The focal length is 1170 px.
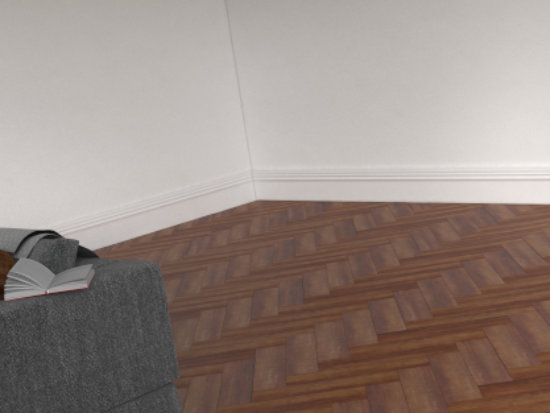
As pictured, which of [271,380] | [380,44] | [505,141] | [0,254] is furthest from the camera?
[380,44]

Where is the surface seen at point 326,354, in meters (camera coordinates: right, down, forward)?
(0.22, 0.62, 4.99)

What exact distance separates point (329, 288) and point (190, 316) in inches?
28.9

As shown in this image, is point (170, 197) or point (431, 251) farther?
point (170, 197)

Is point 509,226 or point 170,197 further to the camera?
point 170,197

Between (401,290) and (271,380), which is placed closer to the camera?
(271,380)

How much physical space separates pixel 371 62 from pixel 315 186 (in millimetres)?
1135

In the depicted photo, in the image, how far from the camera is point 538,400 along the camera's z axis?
408cm

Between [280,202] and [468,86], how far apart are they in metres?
2.01

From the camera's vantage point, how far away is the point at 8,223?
308 inches

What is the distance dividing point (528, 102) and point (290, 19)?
6.91 ft

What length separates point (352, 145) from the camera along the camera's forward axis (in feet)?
27.9

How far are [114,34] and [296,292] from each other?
3072 millimetres

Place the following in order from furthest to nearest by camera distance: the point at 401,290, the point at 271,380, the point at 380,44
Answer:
1. the point at 380,44
2. the point at 401,290
3. the point at 271,380

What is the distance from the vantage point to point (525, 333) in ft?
15.9

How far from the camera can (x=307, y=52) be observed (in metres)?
8.61

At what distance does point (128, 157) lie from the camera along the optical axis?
849cm

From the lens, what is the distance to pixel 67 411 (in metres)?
3.96

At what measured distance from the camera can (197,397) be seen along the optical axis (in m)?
4.69

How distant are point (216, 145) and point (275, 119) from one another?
498 mm

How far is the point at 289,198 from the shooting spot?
907 cm

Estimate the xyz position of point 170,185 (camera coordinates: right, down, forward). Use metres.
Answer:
(-0.78, -0.16, 8.76)

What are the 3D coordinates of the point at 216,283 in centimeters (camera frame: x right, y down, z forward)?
(-33, 43, 664)
